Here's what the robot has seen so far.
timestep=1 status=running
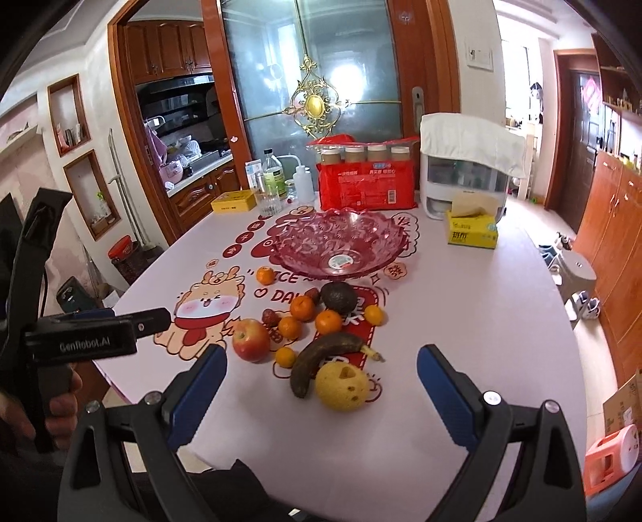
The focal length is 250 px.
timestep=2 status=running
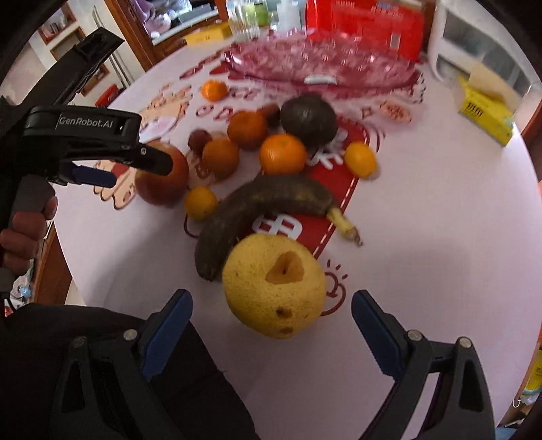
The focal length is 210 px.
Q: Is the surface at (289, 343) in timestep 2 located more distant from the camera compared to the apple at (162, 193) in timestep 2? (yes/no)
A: no
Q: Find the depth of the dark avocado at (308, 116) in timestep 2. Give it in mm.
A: approximately 172 mm
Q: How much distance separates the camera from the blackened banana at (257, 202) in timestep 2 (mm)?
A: approximately 168 mm
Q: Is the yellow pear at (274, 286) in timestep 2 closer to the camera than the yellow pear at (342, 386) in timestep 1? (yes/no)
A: yes
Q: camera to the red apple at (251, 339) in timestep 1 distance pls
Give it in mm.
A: approximately 356 mm
